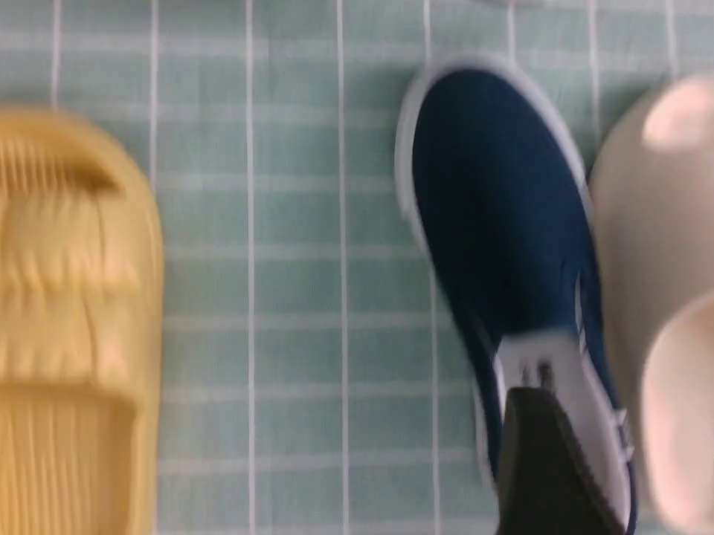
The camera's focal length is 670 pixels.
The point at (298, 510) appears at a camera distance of 34.3cm.
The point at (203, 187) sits 34.4cm from the camera.
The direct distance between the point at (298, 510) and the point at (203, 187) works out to 17.1cm.
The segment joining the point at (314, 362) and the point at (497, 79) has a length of 16.5cm.
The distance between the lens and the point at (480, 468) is 35.2cm.
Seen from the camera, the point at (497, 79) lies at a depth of 31.1cm.
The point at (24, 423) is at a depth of 31.9cm.
